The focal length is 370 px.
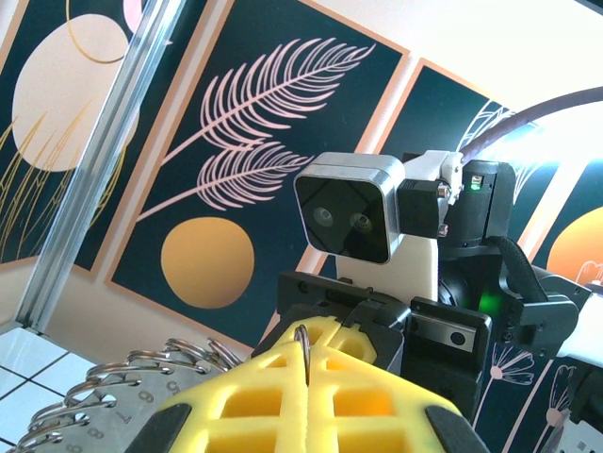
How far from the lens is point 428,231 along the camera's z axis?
0.153 meters

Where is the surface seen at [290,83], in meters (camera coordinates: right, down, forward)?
(-0.016, -0.259, 0.665)

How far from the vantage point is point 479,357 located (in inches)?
6.20

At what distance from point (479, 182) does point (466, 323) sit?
91 millimetres

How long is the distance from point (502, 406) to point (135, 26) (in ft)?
3.183

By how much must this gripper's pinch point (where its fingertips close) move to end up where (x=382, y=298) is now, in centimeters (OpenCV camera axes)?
(3.6, -0.2, 7.6)

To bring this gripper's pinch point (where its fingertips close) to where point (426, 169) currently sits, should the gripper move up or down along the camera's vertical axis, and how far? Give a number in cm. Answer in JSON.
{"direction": "up", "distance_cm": 5.9}

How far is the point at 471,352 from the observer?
0.520 ft

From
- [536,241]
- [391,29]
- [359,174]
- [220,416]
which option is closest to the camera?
[220,416]

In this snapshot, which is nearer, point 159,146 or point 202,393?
point 202,393

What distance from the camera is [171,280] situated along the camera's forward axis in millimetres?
709

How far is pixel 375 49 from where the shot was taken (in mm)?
656

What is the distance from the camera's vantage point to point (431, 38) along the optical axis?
652 mm

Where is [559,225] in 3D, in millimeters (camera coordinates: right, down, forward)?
(484, -7, 689)

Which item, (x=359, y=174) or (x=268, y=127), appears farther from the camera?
(x=268, y=127)

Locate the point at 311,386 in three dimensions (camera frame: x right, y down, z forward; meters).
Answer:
(0.002, 0.030, 0.071)

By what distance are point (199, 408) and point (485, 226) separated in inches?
8.66

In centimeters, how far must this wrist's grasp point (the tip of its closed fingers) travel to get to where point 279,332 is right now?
6.4

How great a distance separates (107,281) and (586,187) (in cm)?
91.4

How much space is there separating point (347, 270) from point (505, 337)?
0.127 m

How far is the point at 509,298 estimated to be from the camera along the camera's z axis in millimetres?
239

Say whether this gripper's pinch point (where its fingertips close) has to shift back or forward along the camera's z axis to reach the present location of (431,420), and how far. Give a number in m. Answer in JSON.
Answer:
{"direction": "back", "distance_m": 0.034}

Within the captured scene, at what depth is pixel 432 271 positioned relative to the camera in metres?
0.172

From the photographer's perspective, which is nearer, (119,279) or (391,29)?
(391,29)

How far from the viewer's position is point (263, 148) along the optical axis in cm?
67.9

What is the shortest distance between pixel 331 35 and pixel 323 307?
0.614 meters

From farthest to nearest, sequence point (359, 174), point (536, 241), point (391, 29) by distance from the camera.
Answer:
point (536, 241)
point (391, 29)
point (359, 174)
